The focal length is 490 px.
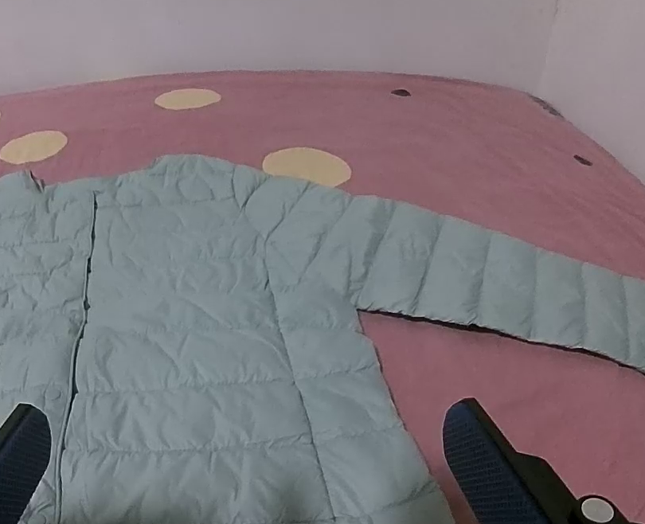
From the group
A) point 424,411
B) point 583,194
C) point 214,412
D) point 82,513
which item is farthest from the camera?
point 583,194

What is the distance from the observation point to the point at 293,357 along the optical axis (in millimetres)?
319

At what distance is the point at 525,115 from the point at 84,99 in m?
0.798

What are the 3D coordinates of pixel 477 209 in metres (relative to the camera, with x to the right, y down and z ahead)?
(0.180, -0.060, 0.537)

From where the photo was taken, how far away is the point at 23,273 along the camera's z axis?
333mm

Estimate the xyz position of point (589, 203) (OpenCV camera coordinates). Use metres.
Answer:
(0.371, -0.080, 0.590)

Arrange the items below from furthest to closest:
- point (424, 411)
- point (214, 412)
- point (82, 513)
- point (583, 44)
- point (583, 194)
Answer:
point (583, 44) → point (583, 194) → point (424, 411) → point (214, 412) → point (82, 513)

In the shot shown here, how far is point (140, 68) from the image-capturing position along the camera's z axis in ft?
2.644

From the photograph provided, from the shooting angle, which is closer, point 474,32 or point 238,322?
point 238,322

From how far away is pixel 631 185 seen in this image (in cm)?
67.0

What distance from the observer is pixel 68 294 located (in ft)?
1.064

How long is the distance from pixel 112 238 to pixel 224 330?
14.1 cm

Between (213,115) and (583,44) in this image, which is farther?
(583,44)

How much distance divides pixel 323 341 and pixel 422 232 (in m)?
0.172

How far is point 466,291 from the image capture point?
0.400 meters

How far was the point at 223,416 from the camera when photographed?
0.273 meters

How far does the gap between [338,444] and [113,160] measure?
46.5 centimetres

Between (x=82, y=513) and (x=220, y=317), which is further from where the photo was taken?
(x=220, y=317)

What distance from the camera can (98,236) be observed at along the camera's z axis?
0.383 m

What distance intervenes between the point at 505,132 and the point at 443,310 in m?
0.498

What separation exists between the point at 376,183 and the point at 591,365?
12.35 inches

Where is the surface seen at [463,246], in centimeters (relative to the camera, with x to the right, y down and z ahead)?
(13.4, -1.5, 44.8)

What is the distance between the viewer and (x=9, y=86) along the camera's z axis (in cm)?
75.2
